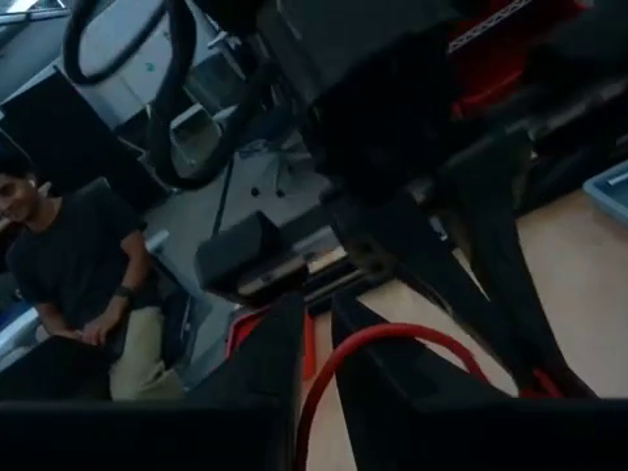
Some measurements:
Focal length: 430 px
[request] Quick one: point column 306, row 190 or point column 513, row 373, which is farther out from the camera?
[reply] point column 306, row 190
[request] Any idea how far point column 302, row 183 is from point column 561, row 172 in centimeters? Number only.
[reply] 261.1
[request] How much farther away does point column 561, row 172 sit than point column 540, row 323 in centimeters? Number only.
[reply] 36.9
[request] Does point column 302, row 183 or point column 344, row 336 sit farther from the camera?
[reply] point column 302, row 183
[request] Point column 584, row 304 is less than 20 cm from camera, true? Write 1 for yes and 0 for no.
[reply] 0
